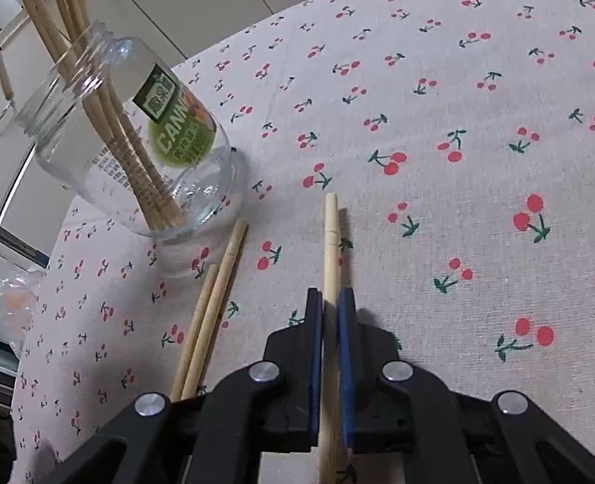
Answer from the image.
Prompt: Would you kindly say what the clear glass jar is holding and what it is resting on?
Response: The glass jar has thin wooden sticks in it and is resting on the cloth-covered table.

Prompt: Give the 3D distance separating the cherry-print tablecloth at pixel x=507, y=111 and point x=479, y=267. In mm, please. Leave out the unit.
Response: 71

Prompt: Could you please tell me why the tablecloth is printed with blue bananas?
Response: The tablecloth is actually printed with red cherries that have green stems and leaves, rather than blue bananas.

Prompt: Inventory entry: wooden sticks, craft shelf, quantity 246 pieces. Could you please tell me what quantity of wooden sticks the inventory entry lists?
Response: The inventory entry lists 246 pieces.

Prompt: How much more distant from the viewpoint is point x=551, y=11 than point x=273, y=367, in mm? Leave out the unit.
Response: 51

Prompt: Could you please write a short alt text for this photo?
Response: A black gripper closes around a light wooden stick above a printed cloth, with more sticks lying nearby and standing in a glass jar.

